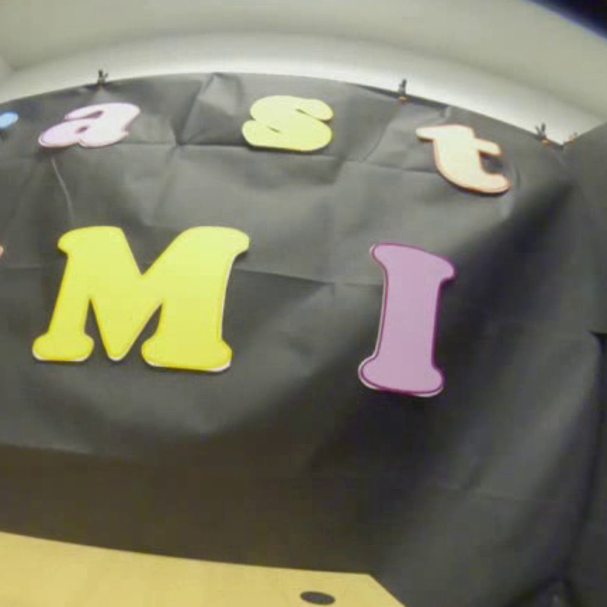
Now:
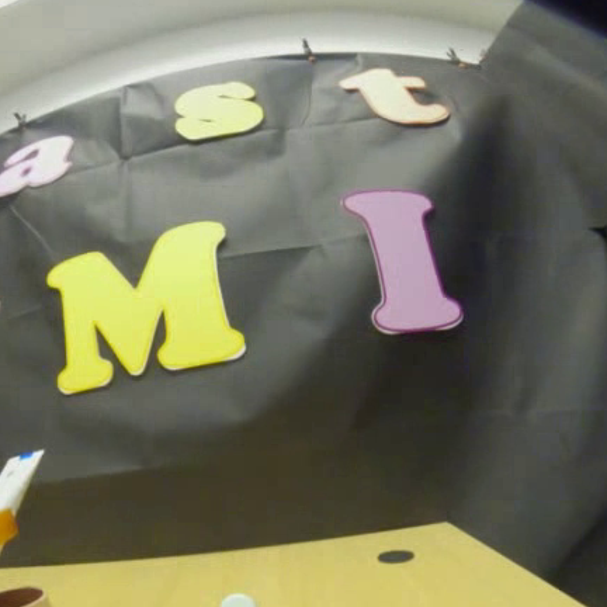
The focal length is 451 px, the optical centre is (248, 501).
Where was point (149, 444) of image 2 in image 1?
[105, 433]
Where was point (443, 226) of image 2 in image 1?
[455, 297]
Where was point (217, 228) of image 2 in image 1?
[242, 238]
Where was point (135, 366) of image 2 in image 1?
[116, 350]
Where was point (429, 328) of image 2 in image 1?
[407, 391]
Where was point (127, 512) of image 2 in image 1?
[62, 494]
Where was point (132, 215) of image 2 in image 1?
[165, 202]
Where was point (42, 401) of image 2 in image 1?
[12, 360]
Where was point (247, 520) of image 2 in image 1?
[178, 529]
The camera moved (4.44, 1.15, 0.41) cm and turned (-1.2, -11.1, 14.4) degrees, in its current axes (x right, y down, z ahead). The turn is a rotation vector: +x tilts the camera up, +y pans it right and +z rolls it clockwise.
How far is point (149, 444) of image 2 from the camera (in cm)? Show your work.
Match in image 1: (105, 433)
Lens distortion: too large to triangulate
Depth by eye ≈ 75.6 cm
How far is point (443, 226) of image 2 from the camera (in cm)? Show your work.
Match in image 1: (455, 297)
Lens distortion: too large to triangulate
Depth by eye ≈ 59.1 cm
